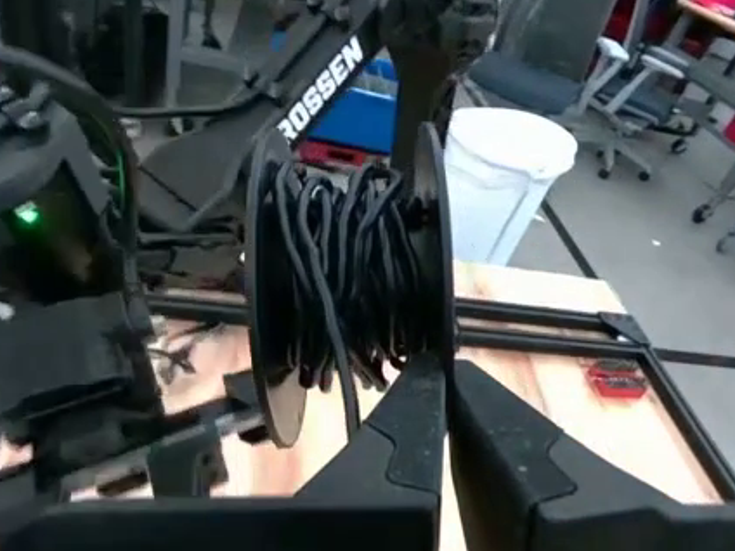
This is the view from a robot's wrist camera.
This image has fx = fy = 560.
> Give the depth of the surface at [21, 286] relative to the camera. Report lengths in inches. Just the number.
9.0
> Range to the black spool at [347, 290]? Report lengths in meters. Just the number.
0.119
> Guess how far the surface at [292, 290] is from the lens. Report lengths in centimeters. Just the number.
12.1
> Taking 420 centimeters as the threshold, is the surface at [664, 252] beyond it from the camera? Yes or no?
No.
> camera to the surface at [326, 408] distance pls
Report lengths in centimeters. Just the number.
57.8
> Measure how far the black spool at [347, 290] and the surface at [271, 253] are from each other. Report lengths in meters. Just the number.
0.018
